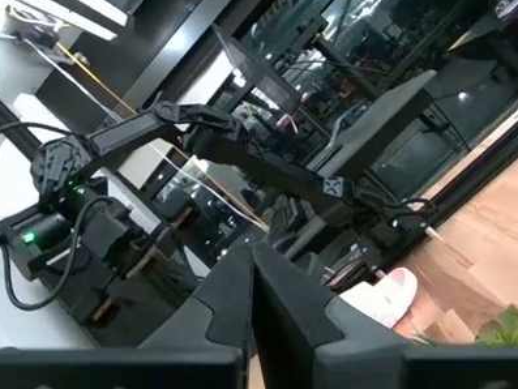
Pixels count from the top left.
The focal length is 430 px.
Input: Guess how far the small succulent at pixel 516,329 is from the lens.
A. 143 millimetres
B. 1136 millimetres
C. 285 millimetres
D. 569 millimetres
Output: C
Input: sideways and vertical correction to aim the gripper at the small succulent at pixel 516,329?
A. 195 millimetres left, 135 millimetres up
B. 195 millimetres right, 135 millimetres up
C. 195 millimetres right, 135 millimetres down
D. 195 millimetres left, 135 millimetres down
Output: C
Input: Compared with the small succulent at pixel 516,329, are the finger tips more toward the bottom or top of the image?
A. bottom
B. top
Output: B
